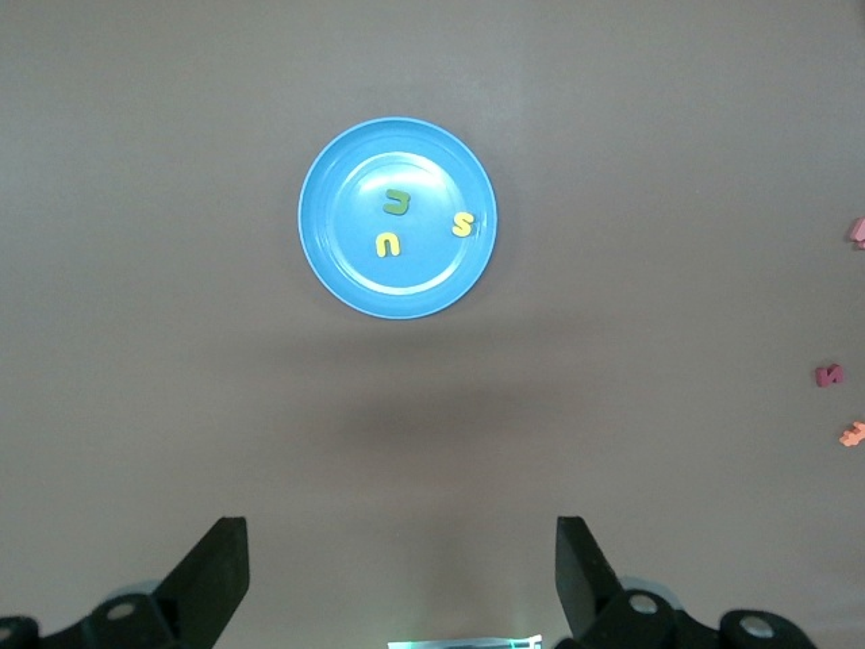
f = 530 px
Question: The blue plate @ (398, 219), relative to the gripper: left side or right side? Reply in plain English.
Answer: With respect to the fingers, the blue plate is located on the left.

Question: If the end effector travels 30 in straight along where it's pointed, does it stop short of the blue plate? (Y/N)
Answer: N

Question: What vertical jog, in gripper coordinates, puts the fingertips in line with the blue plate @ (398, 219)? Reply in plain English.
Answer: The up/down move of the end effector in its own frame that lines it up with the blue plate @ (398, 219) is 5.6 in up.

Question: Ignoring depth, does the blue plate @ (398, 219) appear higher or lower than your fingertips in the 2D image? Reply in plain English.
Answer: In the 2D image, the blue plate @ (398, 219) appears higher than the fingertips.

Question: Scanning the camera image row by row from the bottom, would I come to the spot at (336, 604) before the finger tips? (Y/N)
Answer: Y.

